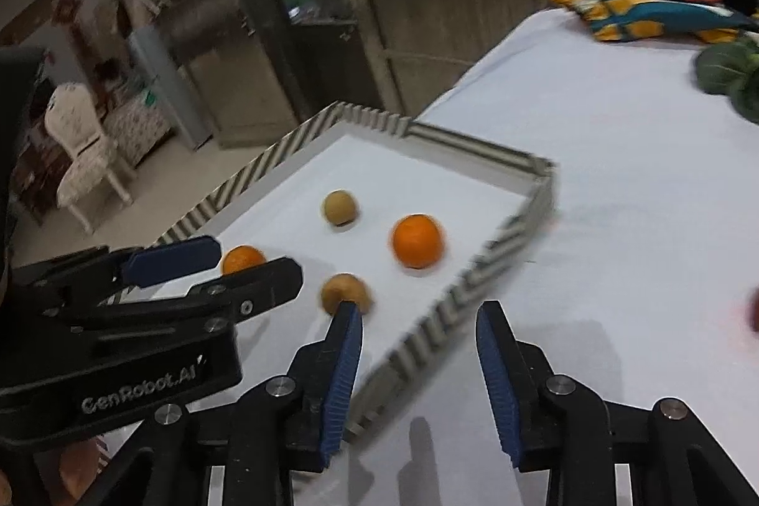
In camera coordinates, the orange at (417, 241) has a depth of 8.5 inches.
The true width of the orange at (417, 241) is 1.2 inches.
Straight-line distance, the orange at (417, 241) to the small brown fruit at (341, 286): 1.9 inches.
